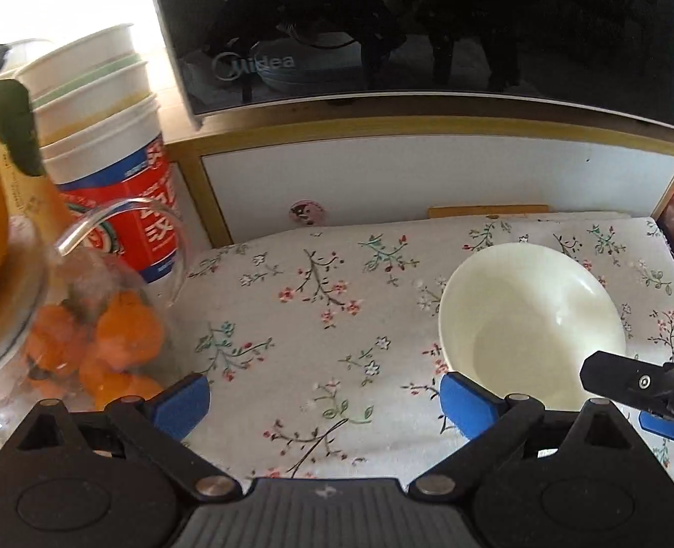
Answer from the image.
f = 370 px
Q1. Give the depth of the flowered tablecloth @ (x=328, y=300) relative to the camera. [cm]
A1. Depth: 23.8 cm.

Q2. What depth would a depth sensor at the camera report for the black microwave @ (x=428, y=24) (cm)?
A2. Somewhere near 14.6 cm.

Q3. Find the depth of the small white bowl @ (x=528, y=320). [cm]
A3. Maybe 21.7 cm.

Q4. in the picture how much farther away the spot at (x=230, y=175) is than the spot at (x=580, y=348)
[cm]
A4. About 7.4 cm.

Q5. Compared with the spot at (x=489, y=361), is the spot at (x=618, y=151) closer to the camera? (Y/N)
A5. N.

Q6. The spot at (x=201, y=476) and the white cabinet @ (x=428, y=180): distance (cm)?
A6. Best guess: 26.0 cm.

Q7. Would you say the spot at (x=201, y=476) is behind the spot at (x=628, y=326), depth-wise, from the camera's view? (Y/N)
A7. N.

